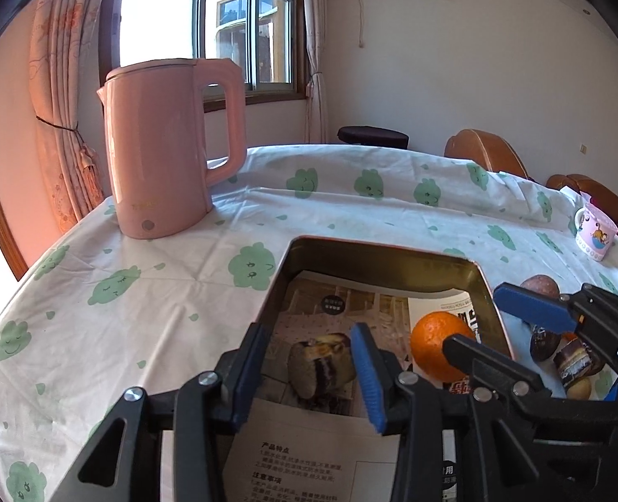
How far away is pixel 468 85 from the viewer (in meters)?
1.634

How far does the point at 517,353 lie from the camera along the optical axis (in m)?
0.144

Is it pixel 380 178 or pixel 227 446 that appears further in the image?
pixel 380 178

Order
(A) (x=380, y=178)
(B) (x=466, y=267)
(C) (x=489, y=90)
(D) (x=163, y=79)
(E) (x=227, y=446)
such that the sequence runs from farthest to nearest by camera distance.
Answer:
(C) (x=489, y=90) > (A) (x=380, y=178) > (D) (x=163, y=79) > (B) (x=466, y=267) > (E) (x=227, y=446)

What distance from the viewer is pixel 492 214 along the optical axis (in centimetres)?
34.1

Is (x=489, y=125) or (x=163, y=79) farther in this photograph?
(x=489, y=125)

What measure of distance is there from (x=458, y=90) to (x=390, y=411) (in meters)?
2.615

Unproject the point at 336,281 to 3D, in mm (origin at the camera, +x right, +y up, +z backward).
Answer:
(22, -25, -209)

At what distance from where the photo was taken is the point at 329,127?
2.338 m

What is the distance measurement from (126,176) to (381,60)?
2.488 metres

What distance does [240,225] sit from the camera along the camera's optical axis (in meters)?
0.293

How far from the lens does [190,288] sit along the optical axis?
204 millimetres

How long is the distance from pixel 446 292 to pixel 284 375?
0.146 meters

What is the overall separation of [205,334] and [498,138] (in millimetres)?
1702

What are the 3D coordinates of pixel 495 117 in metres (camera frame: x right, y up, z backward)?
(1.731, 1.282, -1.671)

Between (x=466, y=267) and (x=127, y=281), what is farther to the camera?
(x=127, y=281)

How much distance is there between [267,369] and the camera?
0.483ft

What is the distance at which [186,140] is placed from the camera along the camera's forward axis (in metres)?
0.255

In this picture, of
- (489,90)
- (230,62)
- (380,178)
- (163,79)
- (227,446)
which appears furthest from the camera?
(489,90)

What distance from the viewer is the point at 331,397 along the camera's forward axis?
0.133 metres

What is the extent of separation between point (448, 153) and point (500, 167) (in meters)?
0.876

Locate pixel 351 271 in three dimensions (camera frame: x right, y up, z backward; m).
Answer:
(0.035, -0.016, -0.205)

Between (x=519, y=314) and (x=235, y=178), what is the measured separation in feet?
1.239
